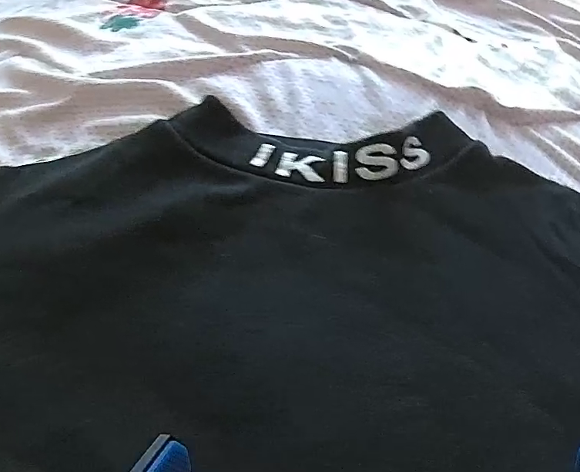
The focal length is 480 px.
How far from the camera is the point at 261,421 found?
0.520ft

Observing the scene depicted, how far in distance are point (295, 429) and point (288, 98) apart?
20.6cm

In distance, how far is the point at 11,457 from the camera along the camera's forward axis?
0.459ft

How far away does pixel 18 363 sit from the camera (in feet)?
0.542

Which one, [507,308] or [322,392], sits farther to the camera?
[507,308]

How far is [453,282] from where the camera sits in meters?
0.201

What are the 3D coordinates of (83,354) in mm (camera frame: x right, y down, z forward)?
(-84, 43, 172)

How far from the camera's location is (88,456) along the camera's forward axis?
14.6cm

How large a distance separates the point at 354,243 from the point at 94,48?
0.871 ft

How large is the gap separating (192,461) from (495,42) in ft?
1.330

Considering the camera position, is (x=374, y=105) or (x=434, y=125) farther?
(x=374, y=105)

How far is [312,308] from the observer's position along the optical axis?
0.190 m

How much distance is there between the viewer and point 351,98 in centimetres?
29.7

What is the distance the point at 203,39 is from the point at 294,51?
0.234 feet

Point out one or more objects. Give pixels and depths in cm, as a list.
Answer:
- bed (302, 14): 37.4 cm
- black shirt (302, 323): 18.5 cm

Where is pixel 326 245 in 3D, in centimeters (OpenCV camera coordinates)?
(1.6, 0.4, 21.2)

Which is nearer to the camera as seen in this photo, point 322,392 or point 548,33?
point 322,392

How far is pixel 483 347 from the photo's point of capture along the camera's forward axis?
0.587 feet
